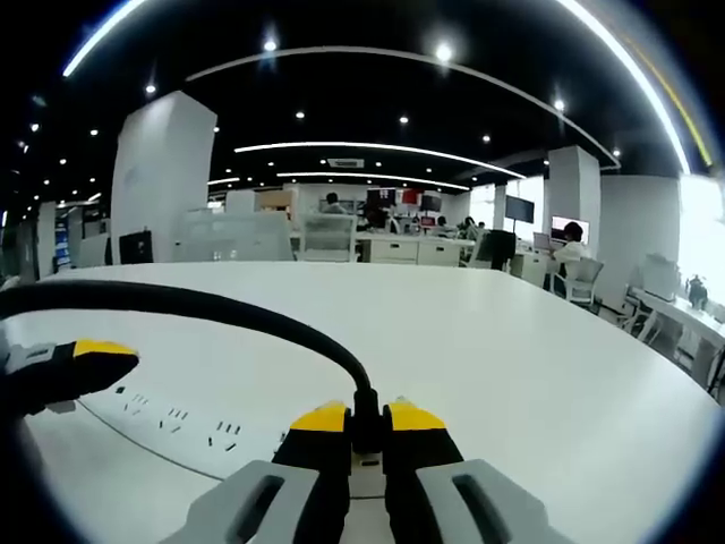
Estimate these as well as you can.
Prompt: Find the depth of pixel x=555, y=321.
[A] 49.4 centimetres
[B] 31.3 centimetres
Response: B

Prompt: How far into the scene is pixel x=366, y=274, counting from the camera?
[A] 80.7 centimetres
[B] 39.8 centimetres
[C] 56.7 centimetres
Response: C

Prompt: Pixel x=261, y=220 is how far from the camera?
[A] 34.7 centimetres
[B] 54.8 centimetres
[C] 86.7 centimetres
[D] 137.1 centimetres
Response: C

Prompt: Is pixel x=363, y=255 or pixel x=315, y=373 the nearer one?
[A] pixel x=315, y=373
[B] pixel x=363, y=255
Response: A

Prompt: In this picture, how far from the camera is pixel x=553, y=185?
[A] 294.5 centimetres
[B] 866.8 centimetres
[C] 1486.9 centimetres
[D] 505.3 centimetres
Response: A

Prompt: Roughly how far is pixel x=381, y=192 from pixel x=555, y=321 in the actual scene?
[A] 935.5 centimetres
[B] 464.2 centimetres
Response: B

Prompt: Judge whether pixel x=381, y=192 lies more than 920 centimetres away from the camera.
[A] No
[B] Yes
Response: A

